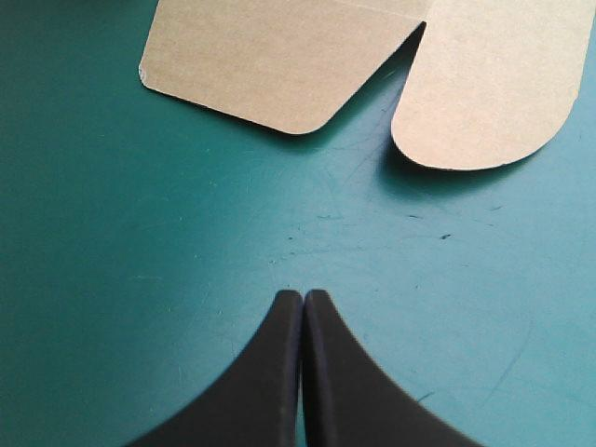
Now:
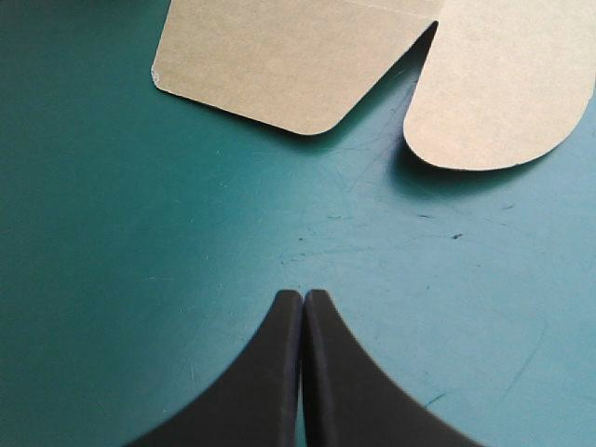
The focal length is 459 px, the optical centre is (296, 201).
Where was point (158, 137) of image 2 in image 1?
[147, 135]
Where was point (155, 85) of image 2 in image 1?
[143, 83]
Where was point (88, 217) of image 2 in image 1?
[74, 215]
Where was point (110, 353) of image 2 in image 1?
[96, 352]
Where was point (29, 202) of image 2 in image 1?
[14, 199]
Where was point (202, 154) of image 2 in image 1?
[191, 152]
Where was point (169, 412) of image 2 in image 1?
[156, 411]
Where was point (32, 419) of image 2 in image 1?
[16, 419]
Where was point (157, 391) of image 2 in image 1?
[145, 391]
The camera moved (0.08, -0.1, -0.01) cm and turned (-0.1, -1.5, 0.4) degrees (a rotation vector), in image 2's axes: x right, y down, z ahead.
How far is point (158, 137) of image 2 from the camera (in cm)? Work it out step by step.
Match in image 1: (147, 135)
Lens distortion: small
With the camera's turn undone = (147, 135) rotated by (0.1, 1.5, -0.4) degrees = (160, 136)
Disparity in x = 160 - 158 = 2 px, too small to triangulate
Estimated depth ≈ 26.2 cm
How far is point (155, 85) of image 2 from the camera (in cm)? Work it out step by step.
Match in image 1: (143, 83)
Lens distortion: small
With the camera's turn undone = (143, 83) rotated by (0.1, 1.5, -0.4) degrees = (155, 84)
Disparity in y = 84 - 85 = -1 px, too small to triangulate
Estimated depth ≈ 27.7 cm
